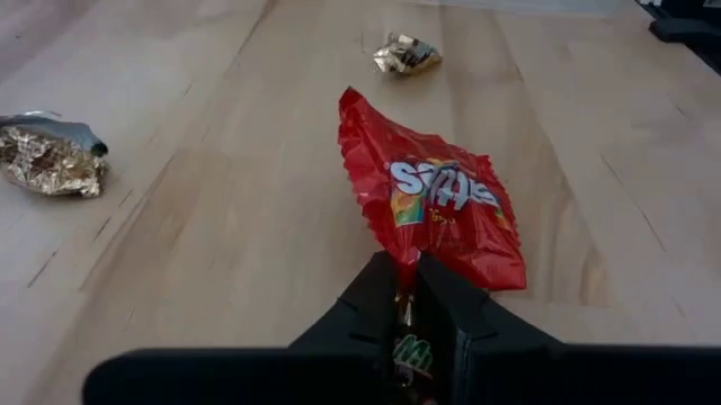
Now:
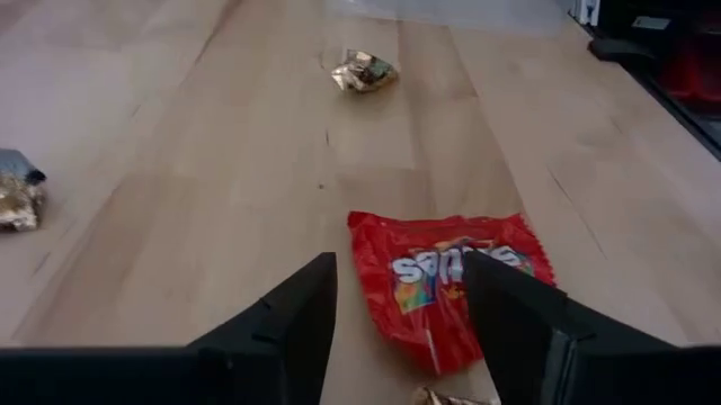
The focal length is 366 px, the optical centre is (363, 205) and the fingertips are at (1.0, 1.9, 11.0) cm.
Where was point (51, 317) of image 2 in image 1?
[109, 277]
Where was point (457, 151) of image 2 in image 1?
[501, 133]
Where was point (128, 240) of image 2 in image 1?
[178, 209]
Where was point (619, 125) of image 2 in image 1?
[682, 109]
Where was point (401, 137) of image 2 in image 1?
[443, 119]
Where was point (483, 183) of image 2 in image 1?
[528, 165]
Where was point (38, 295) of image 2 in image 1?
[99, 257]
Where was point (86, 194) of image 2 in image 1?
[141, 166]
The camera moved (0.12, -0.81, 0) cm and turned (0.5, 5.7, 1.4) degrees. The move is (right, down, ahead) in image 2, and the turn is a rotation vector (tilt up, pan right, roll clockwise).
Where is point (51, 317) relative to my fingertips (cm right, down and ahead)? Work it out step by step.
In image 1: (109, 277)
Lens distortion: small
Corrected for the turn = (109, 277) rotated by (-0.5, -5.7, -1.4) degrees = (52, 293)
Shift in y = 293 - 317 = -24 px
Pixels from centre = 293 - 205 = 88 px
Depth = (focal length * move down - pixels from centre * move ahead) / shift = (366 * (-0.81) - 88 * 0) / (-24) = (-296.46 - 0) / (-24) = -296.46 / (-24) = 12.4 cm
Right of the camera = (x - centre x) * depth / focal length = (51 - 363) * 12.4 / 366 = -10.6 cm
Down from the camera = (y - centre y) * depth / focal length = (317 - 205) * 12.4 / 366 = 3.8 cm
From the fingertips = (right, down, depth) - fingertips = (-10.6, 3.8, 12.4) - (1.0, 1.9, 11.0) = (-11.6, 1.9, 1.4) cm
Between the fingers? no
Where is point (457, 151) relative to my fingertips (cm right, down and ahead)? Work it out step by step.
In image 1: (501, 133)
Lens distortion: small
Corrected for the turn = (501, 133) rotated by (-0.5, -5.7, -1.4) degrees = (459, 136)
Shift in y = 136 - 151 = -15 px
Pixels from centre = 136 - 205 = -69 px
Depth = (focal length * move down - pixels from centre * move ahead) / shift = (366 * (-0.81) - (-69) * 0) / (-15) = (-296.46 - 0) / (-15) = -296.46 / (-15) = 19.8 cm
Right of the camera = (x - centre x) * depth / focal length = (457 - 363) * 19.8 / 366 = 5.1 cm
Down from the camera = (y - centre y) * depth / focal length = (151 - 205) * 19.8 / 366 = -2.9 cm
From the fingertips = (right, down, depth) - fingertips = (5.1, -2.9, 19.8) - (1.0, 1.9, 11.0) = (4.1, -4.8, 8.8) cm
Between the fingers? no
